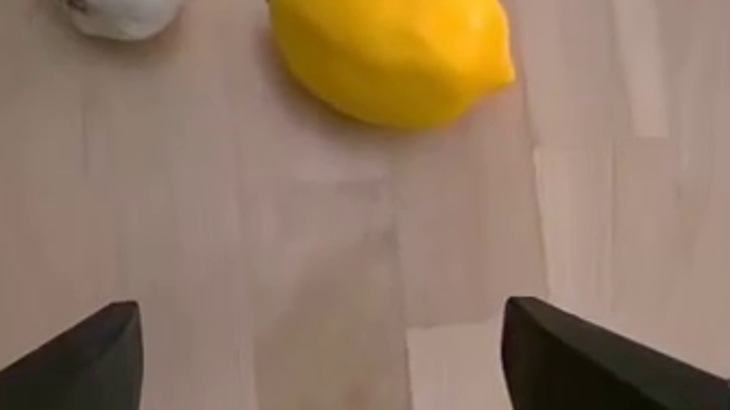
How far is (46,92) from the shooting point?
209 millimetres

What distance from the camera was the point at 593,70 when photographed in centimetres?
24.4

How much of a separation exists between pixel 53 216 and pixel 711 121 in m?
0.212

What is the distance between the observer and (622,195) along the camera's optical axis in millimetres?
241

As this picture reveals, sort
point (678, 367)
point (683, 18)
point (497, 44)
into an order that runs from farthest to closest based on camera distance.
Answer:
point (683, 18), point (497, 44), point (678, 367)

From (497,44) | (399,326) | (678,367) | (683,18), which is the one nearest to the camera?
(678,367)

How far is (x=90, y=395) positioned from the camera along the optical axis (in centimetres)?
7.8

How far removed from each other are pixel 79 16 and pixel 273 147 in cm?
6.9

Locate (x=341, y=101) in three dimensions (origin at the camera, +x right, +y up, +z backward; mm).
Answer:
(-7, 29, -201)

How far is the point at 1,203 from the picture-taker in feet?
0.665

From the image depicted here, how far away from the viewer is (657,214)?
24.3 centimetres

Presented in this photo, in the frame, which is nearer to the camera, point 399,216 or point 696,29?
point 399,216

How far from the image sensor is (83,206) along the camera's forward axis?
0.682ft

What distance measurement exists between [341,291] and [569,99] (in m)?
0.096

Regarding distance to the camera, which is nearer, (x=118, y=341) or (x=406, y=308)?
(x=118, y=341)

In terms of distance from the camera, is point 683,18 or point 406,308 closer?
point 406,308

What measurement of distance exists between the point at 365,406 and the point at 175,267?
0.236 feet

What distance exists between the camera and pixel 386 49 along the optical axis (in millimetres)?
186

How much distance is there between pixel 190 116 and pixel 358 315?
81 millimetres

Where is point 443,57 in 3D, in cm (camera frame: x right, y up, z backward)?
(1.9, 3.7, -18.7)

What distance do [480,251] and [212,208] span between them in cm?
8.5

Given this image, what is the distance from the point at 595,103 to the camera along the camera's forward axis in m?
0.243

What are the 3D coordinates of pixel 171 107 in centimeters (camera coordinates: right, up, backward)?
(-6.1, 3.0, -21.6)
